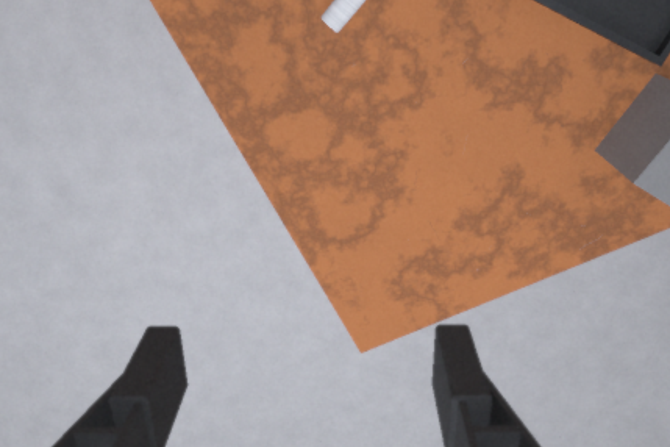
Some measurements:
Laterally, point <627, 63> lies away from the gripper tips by eighteen centimetres to the right.
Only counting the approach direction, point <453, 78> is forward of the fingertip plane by twenty-seven centimetres.
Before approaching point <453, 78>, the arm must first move eight centimetres to the right and two centimetres up.
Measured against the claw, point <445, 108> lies right.
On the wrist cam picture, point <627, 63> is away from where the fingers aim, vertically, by three centimetres up.
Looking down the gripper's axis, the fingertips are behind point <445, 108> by twenty-seven centimetres.
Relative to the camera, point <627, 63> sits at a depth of thirty-eight centimetres.
